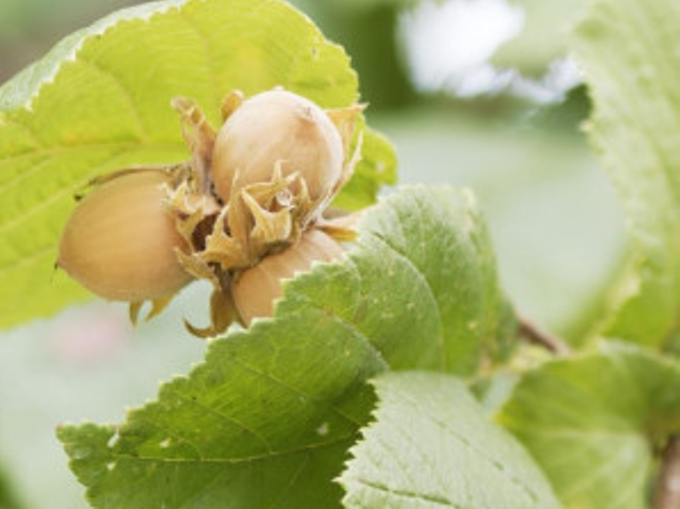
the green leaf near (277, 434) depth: 291 millimetres
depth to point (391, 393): 288 millimetres
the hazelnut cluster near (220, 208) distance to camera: 294 millimetres
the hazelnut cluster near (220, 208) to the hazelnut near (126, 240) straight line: 13 millimetres
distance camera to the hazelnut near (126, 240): 293 millimetres
